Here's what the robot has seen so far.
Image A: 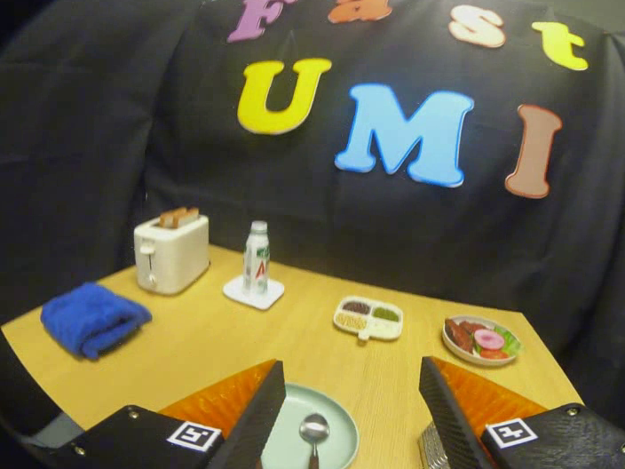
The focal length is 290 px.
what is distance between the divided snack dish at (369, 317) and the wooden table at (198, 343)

roughly 38.2 cm

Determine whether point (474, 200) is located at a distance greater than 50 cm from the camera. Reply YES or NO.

YES

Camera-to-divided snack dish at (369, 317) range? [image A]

Maybe 63.9 cm.

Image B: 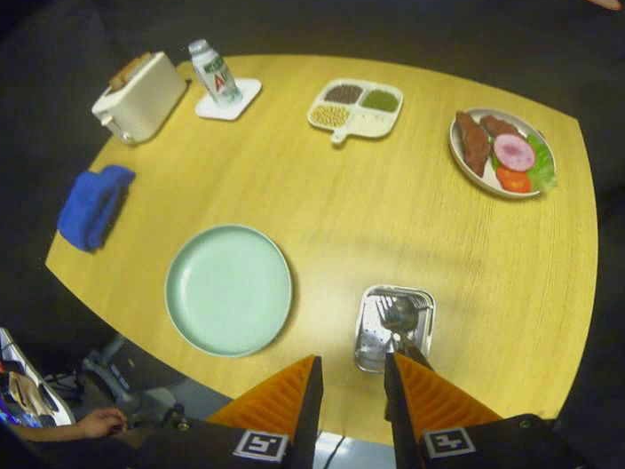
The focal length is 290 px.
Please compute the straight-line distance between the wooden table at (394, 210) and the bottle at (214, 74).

Roughly 45.9 cm.

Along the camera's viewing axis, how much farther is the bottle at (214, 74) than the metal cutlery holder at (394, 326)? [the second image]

The bottle at (214, 74) sits 13.4 cm further back.

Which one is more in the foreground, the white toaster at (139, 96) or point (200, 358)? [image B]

Point (200, 358) is closer to the camera.

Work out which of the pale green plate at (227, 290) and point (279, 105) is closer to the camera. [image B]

The pale green plate at (227, 290), it seems.

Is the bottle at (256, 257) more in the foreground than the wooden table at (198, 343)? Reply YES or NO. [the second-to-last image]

NO

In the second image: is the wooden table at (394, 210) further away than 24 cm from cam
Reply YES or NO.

YES

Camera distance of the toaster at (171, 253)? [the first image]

It's about 62.6 cm away.

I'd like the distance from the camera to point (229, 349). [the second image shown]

Maybe 37.5 cm.

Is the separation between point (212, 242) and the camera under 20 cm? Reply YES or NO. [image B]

NO

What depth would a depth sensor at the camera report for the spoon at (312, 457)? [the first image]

The camera is 25.6 cm from the spoon at (312, 457).

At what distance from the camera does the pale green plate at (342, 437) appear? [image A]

Somewhere near 29.2 cm.

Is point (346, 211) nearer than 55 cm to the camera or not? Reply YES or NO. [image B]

YES

